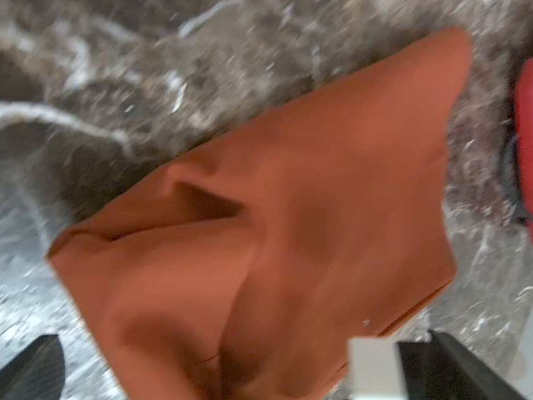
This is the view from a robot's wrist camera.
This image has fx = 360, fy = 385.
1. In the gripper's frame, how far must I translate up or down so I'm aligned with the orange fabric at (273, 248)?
down: 5.9 centimeters
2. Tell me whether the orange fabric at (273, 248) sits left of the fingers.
no
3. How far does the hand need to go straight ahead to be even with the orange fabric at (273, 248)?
10.6 centimeters
